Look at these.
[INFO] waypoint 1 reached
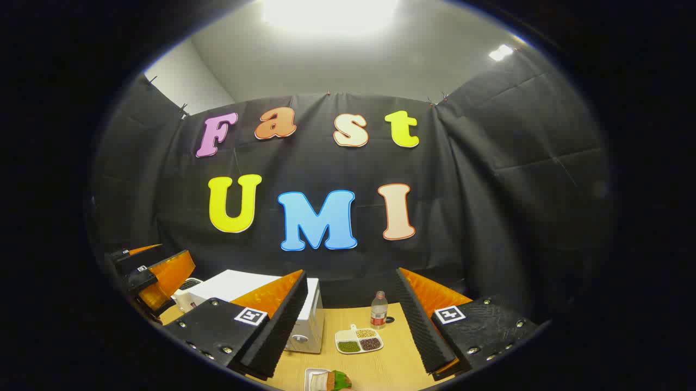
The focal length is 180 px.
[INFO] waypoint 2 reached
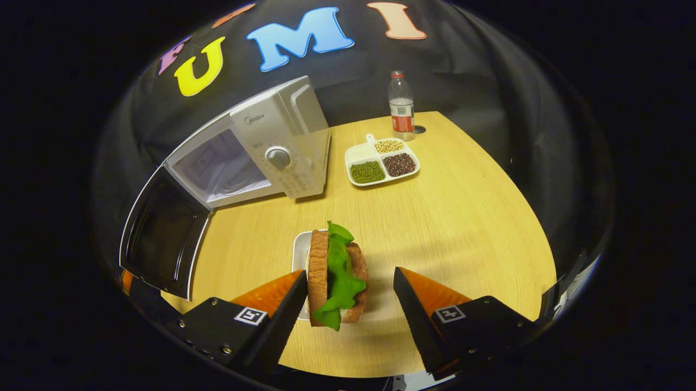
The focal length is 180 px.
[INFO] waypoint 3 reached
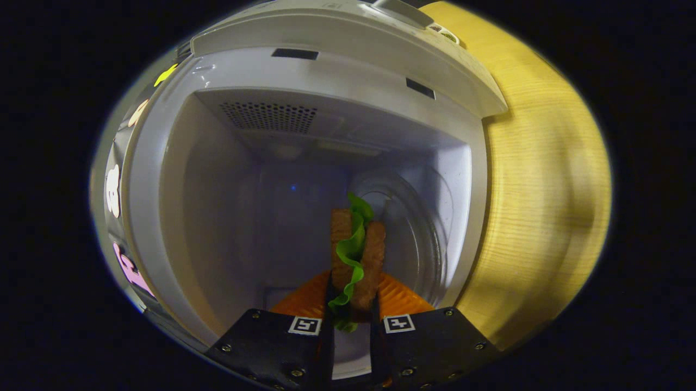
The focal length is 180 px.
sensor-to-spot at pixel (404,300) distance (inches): 3
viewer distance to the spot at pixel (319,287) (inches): 4
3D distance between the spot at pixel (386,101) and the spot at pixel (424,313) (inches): 5
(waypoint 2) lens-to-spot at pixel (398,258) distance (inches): 10
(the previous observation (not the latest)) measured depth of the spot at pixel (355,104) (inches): 21
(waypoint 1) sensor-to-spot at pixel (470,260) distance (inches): 26
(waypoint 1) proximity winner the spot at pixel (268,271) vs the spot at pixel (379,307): spot at pixel (379,307)
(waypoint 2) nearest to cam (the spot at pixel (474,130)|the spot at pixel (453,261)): spot at pixel (453,261)
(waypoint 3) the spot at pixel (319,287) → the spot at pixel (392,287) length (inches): 2
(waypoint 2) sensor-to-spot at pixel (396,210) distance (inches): 12
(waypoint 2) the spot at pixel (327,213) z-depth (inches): 13
